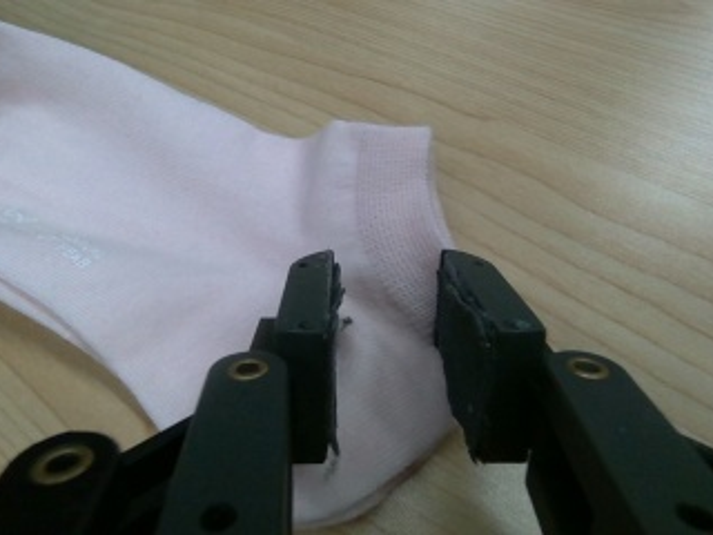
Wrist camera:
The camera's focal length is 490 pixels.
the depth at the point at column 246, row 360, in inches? 2.7 in
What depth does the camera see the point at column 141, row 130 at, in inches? 5.3 in
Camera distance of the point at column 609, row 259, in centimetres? 12.5 cm
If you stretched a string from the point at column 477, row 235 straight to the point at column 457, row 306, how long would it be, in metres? 0.054 m
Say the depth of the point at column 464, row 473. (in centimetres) 9.9 cm
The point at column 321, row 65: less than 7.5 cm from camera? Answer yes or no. no
